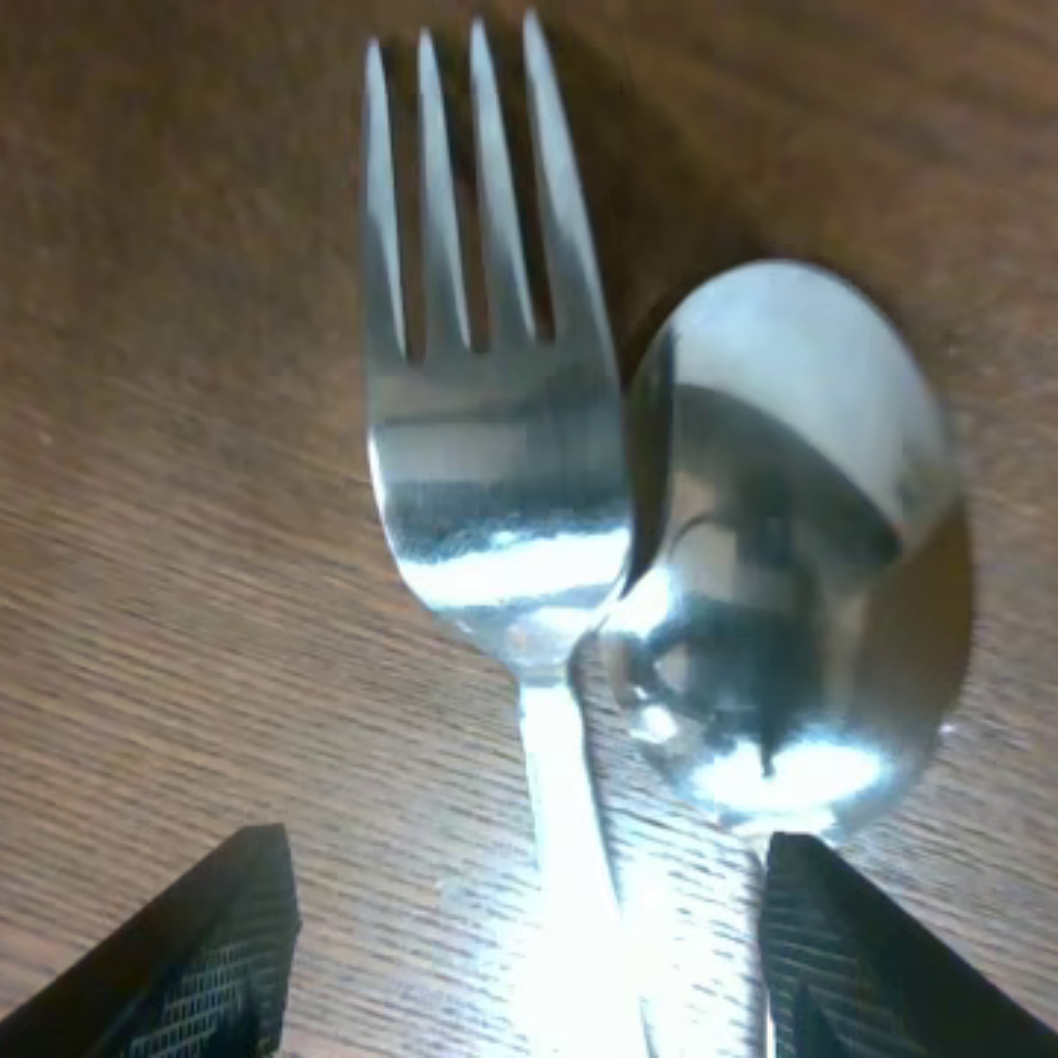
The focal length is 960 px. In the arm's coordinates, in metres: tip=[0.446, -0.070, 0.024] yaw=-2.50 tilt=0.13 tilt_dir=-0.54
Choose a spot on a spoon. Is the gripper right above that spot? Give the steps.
Spoon: pixel (792, 559)
Going straight down, the gripper lands at: (529, 719)
Offset right in the image ≈ 0.030 m
Offset up in the image ≈ 0.026 m
Image right, in the arm's axes = (cos(yaw), sin(yaw)) = (cos(-2.50), sin(-2.50)) = (-0.801, -0.598)
Image up, in the arm's axes = (-sin(yaw), cos(yaw)) = (0.598, -0.801)
Move = offset right × image right + offset up × image up = 0.030 × (-0.801, -0.598) + 0.026 × (0.598, -0.801) = (-0.008, -0.039) m
Target = tip + move = (0.446, -0.070) + (-0.008, -0.039) = (0.438, -0.109) m
Length of the move = √((-0.008)² + (-0.039)²) = 0.040 m
Lined up (within 0.02 m)? 0.040 ≥ 0.02, so no
